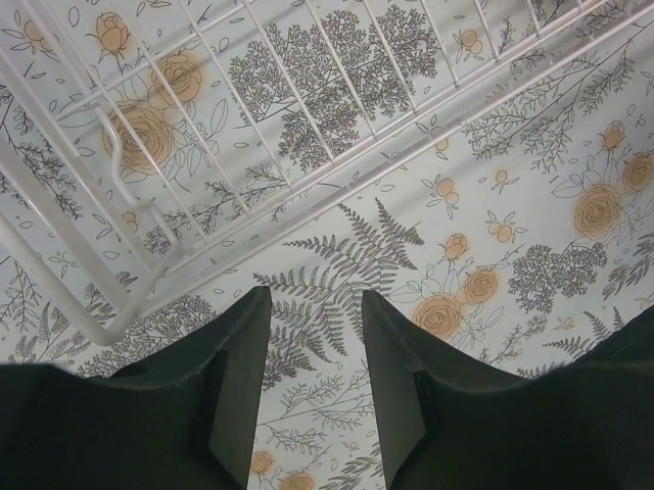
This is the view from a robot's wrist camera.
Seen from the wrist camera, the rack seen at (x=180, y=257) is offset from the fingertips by 3 inches left.
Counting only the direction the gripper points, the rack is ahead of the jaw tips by 3 inches.
